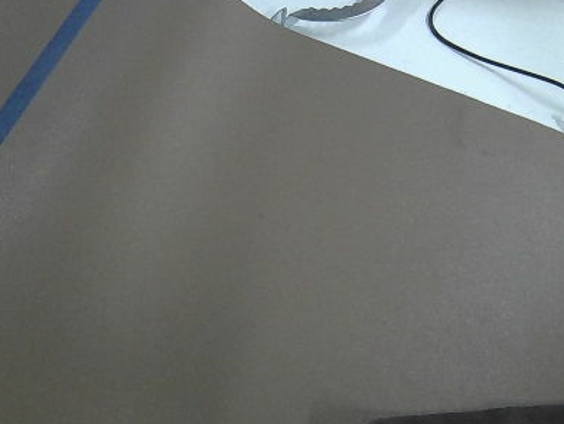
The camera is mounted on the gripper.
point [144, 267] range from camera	27 cm
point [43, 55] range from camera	32 cm
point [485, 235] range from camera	32 cm
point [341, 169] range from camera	32 cm
